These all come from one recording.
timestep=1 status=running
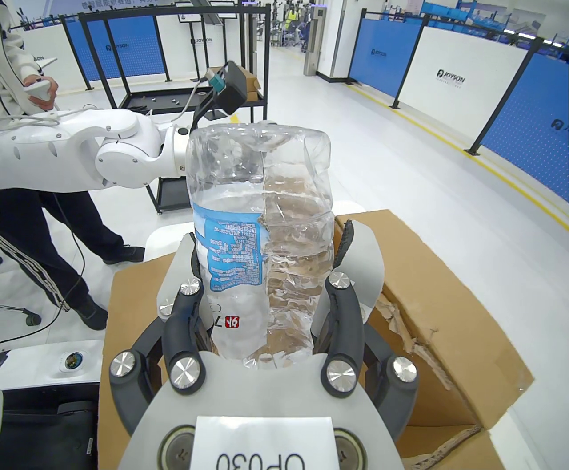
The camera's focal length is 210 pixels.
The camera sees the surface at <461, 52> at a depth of 2.0 metres.
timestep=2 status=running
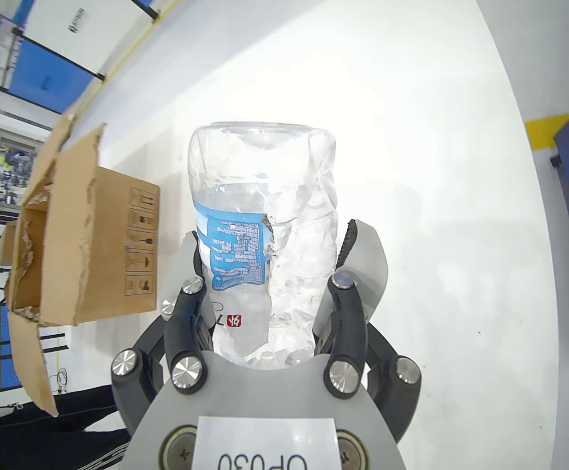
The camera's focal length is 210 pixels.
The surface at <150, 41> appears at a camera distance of 2.2 metres.
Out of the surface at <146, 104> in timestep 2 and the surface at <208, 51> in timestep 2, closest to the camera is the surface at <208, 51> in timestep 2.
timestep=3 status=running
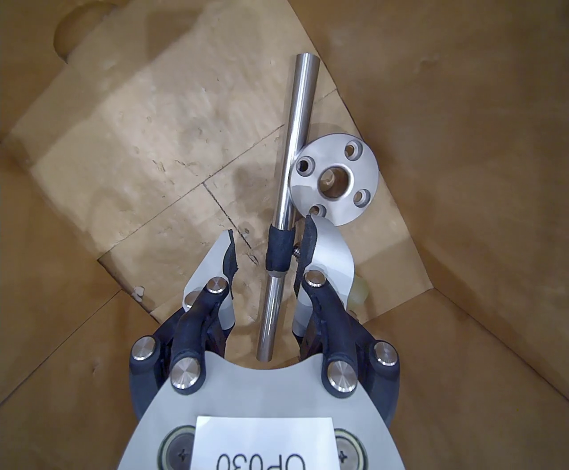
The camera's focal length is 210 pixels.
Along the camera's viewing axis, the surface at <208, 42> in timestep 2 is 1.5 metres out.
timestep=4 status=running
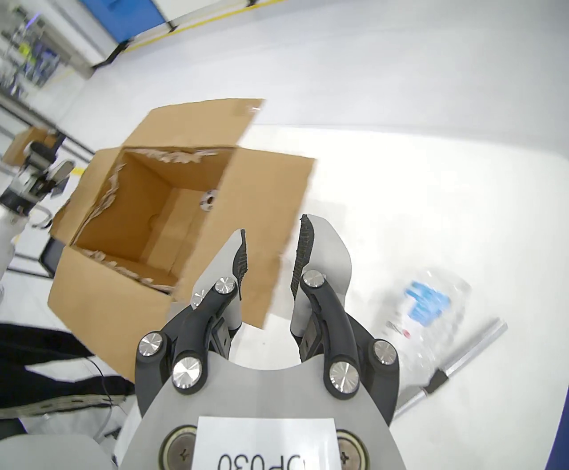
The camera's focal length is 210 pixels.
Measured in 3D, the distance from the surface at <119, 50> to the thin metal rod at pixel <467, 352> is 5.1 metres.
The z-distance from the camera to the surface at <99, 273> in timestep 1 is 1.2 metres.
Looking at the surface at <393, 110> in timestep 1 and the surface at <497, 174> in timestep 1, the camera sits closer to the surface at <497, 174> in timestep 1.
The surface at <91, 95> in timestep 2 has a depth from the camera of 3.0 metres.
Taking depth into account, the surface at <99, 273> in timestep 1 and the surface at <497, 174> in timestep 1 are 3.4 metres apart.
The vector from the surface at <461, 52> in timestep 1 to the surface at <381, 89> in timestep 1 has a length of 1.2 metres.
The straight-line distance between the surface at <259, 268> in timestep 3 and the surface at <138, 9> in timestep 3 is 0.2 metres.
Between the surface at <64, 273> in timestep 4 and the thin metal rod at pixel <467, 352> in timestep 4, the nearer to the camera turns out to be the thin metal rod at pixel <467, 352> in timestep 4.
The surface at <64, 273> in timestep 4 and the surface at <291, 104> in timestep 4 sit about 1.5 metres from each other.
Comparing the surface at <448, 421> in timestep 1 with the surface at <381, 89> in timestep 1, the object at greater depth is the surface at <381, 89> in timestep 1.
